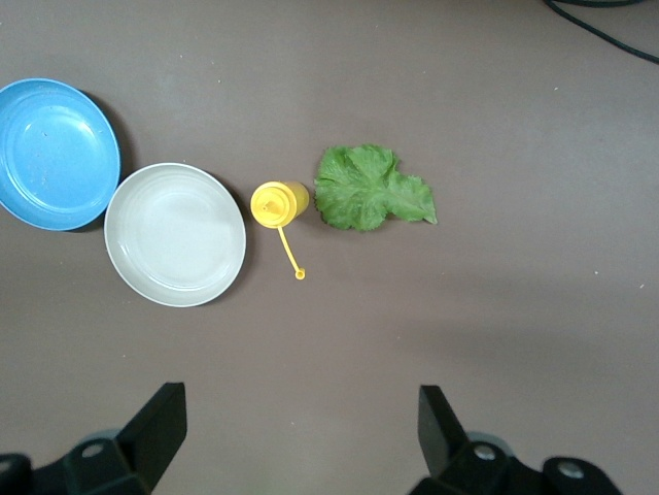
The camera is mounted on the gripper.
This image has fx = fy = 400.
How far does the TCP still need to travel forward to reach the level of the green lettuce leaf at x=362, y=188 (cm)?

36.9

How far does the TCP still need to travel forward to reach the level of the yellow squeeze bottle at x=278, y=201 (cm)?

23.8

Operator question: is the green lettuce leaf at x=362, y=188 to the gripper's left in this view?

No.

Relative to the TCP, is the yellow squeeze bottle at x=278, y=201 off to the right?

No.

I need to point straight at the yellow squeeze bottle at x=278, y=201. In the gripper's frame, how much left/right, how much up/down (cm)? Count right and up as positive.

(-3.9, 7.9)

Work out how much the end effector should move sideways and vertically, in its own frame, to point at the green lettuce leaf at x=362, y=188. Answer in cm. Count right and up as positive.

(5.4, 9.7)

